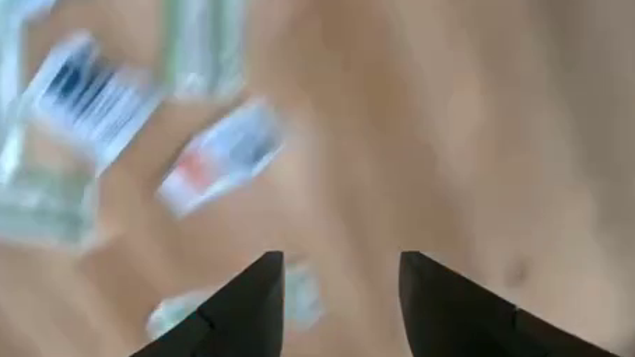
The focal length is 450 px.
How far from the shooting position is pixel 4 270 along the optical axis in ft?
0.756

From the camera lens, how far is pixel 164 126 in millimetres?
209

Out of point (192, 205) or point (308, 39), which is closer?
point (308, 39)

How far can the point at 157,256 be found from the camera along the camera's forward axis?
232 millimetres

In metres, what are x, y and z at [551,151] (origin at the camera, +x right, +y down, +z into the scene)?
(0.115, -0.013, 0.224)

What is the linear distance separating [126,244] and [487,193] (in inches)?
7.32

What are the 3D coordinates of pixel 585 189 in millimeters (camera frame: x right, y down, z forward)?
(136, 6, 232)

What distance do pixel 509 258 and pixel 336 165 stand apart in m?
0.108

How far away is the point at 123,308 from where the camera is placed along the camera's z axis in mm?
242

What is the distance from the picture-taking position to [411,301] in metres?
0.094

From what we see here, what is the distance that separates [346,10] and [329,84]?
3.2 centimetres

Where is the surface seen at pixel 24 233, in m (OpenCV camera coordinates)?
(-0.148, 0.027, 0.221)

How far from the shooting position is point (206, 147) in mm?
213

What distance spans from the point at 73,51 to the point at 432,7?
15.8cm

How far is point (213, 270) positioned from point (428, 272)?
16.8 centimetres

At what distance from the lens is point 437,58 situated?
0.206 metres

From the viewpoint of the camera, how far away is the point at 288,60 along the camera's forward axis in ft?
0.664

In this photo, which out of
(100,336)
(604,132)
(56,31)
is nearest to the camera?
(56,31)

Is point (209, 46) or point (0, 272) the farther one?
point (0, 272)

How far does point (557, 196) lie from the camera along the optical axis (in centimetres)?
23.2

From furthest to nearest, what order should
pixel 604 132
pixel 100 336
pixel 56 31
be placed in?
pixel 100 336 > pixel 604 132 > pixel 56 31

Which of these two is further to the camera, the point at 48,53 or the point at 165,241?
the point at 165,241

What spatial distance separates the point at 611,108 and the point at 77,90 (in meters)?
0.248
